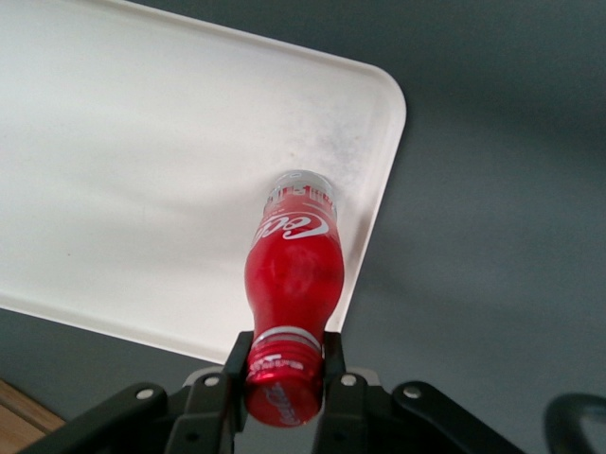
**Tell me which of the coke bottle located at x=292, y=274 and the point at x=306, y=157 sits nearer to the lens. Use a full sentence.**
Between the point at x=306, y=157 and the coke bottle located at x=292, y=274, the nearer to the camera turns out to be the coke bottle located at x=292, y=274.

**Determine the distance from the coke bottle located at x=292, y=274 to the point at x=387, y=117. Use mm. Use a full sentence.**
The distance separating the coke bottle located at x=292, y=274 and the point at x=387, y=117 is roughly 176 millimetres.

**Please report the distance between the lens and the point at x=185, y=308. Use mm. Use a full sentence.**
The range from the camera to the point at x=185, y=308 is 322 millimetres.

